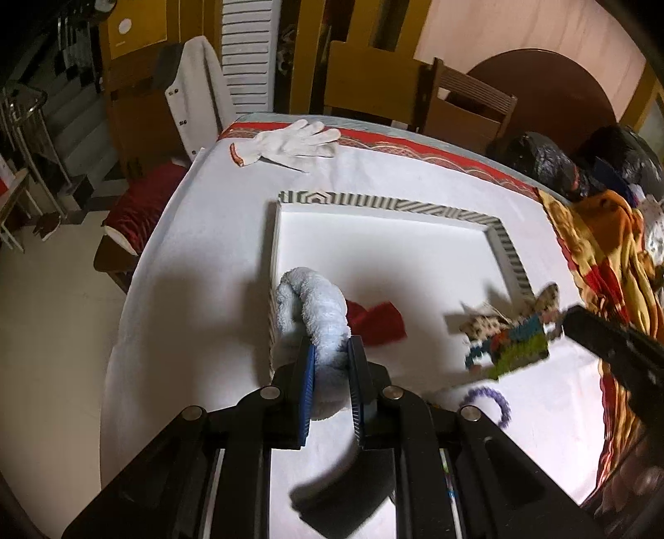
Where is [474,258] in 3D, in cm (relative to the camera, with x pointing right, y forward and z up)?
(20.3, 32.7, 2.8)

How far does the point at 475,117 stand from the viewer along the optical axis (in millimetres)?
707

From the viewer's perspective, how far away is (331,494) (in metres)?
0.15

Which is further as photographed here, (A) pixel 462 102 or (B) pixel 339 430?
(A) pixel 462 102

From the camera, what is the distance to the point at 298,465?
0.589 ft

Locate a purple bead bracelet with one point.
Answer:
(488, 404)

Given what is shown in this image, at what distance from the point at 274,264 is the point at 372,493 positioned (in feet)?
0.78

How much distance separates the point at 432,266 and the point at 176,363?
12.28 inches

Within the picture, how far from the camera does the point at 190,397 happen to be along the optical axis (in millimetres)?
192

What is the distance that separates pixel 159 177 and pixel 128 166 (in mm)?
161

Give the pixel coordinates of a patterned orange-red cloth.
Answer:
(602, 265)

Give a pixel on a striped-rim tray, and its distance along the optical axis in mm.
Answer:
(508,249), 314 mm

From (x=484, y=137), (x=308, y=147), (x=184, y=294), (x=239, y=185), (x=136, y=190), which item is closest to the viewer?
(x=184, y=294)

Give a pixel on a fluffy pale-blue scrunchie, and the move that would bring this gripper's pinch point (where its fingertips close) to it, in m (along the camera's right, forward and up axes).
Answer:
(313, 309), offset (-0.009, -0.006, 0.020)

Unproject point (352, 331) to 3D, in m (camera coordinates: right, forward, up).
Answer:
(0.018, 0.227, -0.048)

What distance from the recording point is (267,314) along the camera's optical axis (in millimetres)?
246

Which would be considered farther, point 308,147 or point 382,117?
point 382,117

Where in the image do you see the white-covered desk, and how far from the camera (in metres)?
[199, 265], 0.259 metres

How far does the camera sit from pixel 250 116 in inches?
17.35

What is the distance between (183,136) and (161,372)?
2.748 feet

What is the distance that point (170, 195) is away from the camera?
72.6cm

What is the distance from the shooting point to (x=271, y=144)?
14.63 inches
